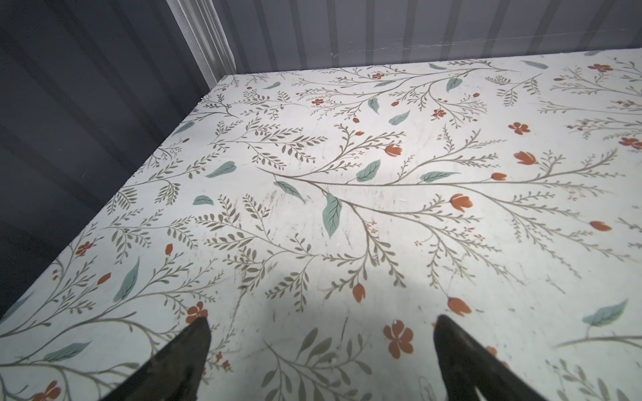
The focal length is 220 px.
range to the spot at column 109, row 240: 20.0 centimeters.
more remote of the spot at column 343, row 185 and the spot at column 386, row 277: The spot at column 343, row 185.
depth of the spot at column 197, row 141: 27.4 centimeters.
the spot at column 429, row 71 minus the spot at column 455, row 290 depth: 16.1 centimeters.
